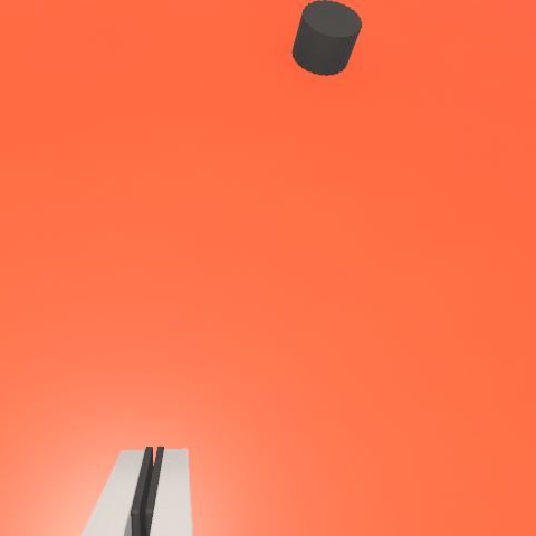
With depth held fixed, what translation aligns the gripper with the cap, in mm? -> Right 47 mm, up 100 mm
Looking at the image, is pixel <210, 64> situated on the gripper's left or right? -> Right
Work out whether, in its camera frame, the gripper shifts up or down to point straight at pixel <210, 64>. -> Up
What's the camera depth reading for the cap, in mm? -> Approx. 160 mm
